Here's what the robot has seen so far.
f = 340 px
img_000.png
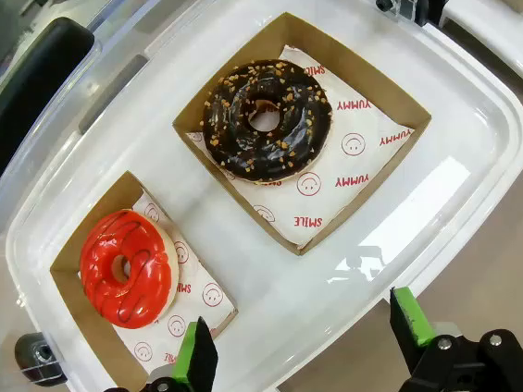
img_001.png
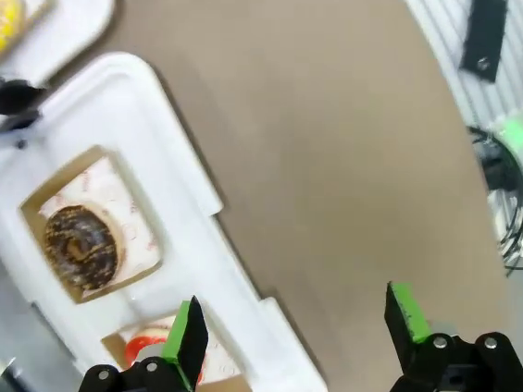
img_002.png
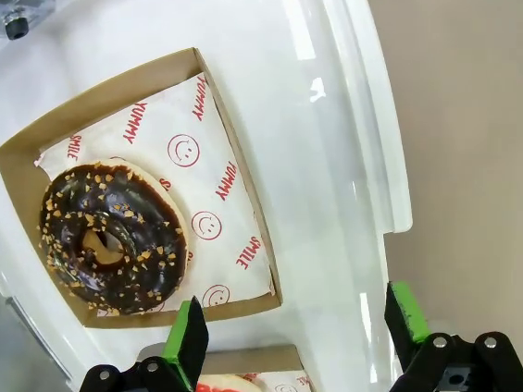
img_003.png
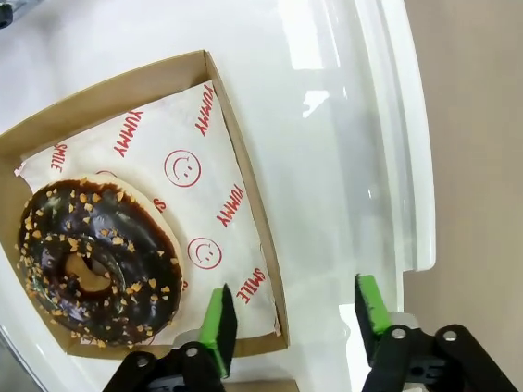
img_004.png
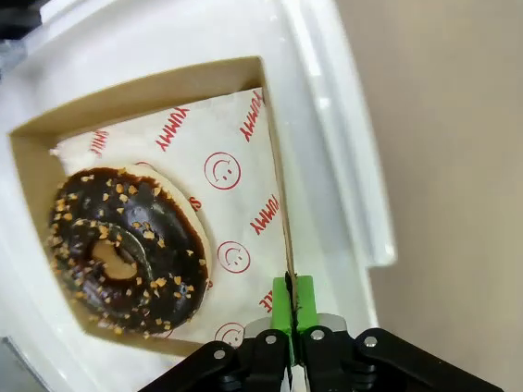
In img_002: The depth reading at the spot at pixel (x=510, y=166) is 183 mm.
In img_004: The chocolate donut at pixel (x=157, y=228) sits 164 mm from the camera.
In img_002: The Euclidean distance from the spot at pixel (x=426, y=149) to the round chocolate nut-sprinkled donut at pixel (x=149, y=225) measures 160 mm.
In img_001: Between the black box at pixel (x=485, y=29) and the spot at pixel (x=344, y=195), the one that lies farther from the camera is the black box at pixel (x=485, y=29).
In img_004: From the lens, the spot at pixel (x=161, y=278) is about 171 mm away.
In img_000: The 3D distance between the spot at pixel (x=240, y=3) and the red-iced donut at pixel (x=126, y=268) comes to 260 mm.
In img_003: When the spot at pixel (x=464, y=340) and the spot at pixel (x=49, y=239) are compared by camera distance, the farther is the spot at pixel (x=49, y=239).
